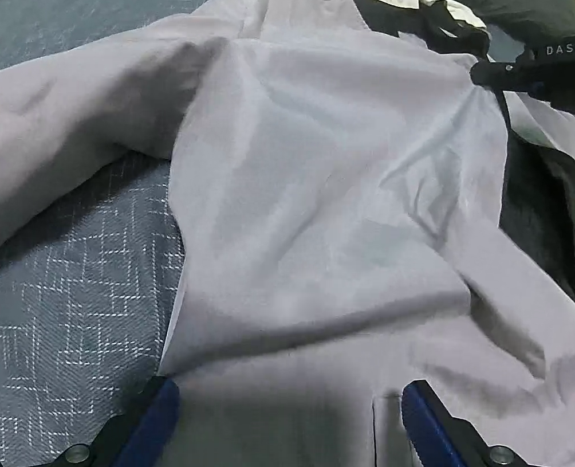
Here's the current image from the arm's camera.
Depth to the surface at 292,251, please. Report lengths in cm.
Looking through the camera, the surface at 292,251 is about 13.7 centimeters away.
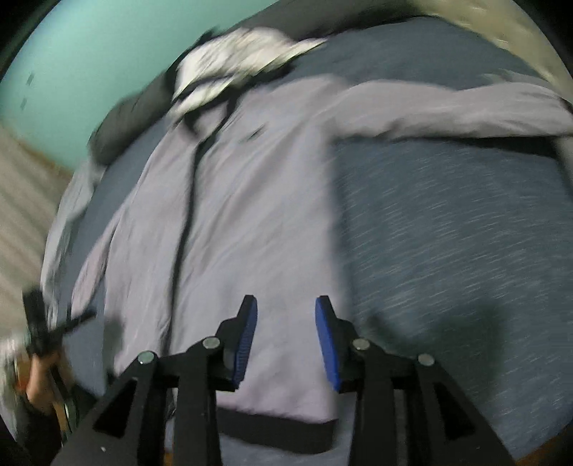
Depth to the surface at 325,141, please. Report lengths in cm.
Looking through the camera, the surface at 325,141 is about 27.0 centimeters away.
